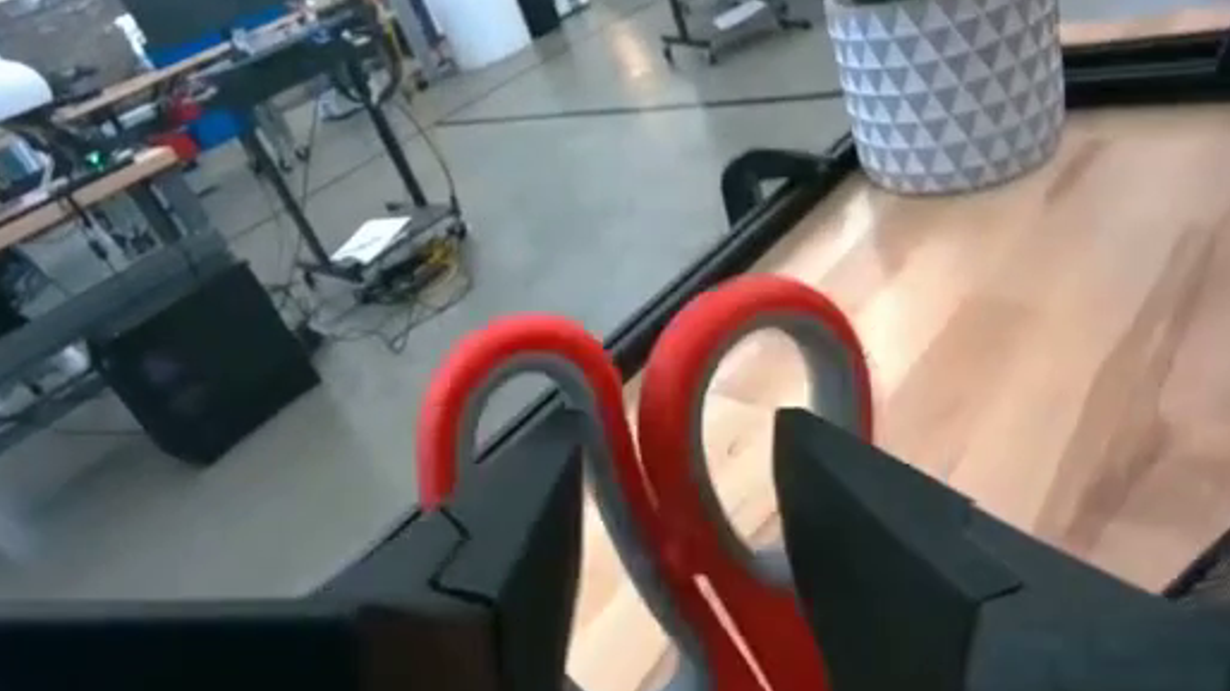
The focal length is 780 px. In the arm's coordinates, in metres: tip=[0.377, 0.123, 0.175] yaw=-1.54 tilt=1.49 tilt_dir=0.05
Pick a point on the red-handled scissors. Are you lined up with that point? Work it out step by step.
Red-handled scissors: pixel (666, 448)
Spot straight below the gripper: (681, 442)
Gap right in the picture ~ -0.002 m
Gap up in the picture ~ -0.006 m
Picture right, in the arm's axes = (cos(yaw), sin(yaw)) = (cos(-1.54), sin(-1.54)) = (0.031, -1.000)
Picture up, in the arm's axes = (-sin(yaw), cos(yaw)) = (1.000, 0.031)
Move = gap right * picture right + gap up * picture up = -0.002 * (0.031, -1.000) + (-0.006) * (1.000, 0.031) = (-0.006, 0.002) m
New position = tip + move = (0.377, 0.123) + (-0.006, 0.002) = (0.371, 0.125) m
Distance to move = sqrt((-0.006)**2 + 0.002**2) = 0.006 m
Lined up (within 0.02 m)? 0.006 < 0.02, so yes
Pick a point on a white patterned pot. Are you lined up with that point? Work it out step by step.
White patterned pot: pixel (944, 49)
Spot straight below the gripper: (681, 442)
Gap right in the picture ~ 0.178 m
Gap up in the picture ~ 0.373 m
Picture right, in the arm's axes = (cos(yaw), sin(yaw)) = (cos(-1.54), sin(-1.54)) = (0.031, -1.000)
Picture up, in the arm's axes = (-sin(yaw), cos(yaw)) = (1.000, 0.031)
Move = gap right * picture right + gap up * picture up = 0.178 * (0.031, -1.000) + 0.373 * (1.000, 0.031) = (0.379, -0.166) m
New position = tip + move = (0.377, 0.123) + (0.379, -0.166) = (0.756, -0.043) m
Distance to move = sqrt(0.379**2 + (-0.166)**2) = 0.414 m
Lined up (within 0.02 m)? 0.414 >= 0.02, so no
